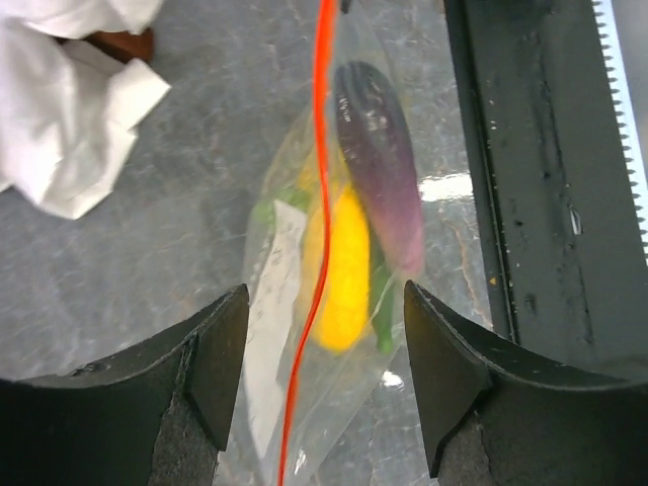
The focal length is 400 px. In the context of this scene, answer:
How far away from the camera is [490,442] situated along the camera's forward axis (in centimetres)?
6.9

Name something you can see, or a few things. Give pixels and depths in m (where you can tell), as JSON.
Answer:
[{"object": "purple eggplant", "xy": [380, 172], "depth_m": 0.258}, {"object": "yellow fruit", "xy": [345, 269]}]

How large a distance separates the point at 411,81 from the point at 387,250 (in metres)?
0.201

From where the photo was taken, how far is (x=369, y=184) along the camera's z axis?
0.262 m

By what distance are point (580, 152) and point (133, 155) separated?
0.452 metres

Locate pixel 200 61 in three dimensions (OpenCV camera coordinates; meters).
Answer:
(-0.141, -0.201, 0.431)

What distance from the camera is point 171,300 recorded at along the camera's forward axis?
41.0cm

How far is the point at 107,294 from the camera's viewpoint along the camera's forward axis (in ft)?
1.386

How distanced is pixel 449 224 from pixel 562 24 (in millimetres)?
219

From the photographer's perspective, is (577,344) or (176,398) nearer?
(176,398)

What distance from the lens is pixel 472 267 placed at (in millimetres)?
367

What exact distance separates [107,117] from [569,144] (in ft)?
1.503

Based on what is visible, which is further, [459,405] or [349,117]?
[349,117]

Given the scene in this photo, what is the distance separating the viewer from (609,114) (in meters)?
0.359

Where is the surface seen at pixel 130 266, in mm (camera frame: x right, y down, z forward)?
(-213, 24, 421)

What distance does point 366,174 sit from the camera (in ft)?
0.851

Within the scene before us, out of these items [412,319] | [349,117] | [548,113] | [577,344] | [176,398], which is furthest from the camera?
[548,113]

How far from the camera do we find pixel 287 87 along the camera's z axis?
41.2cm
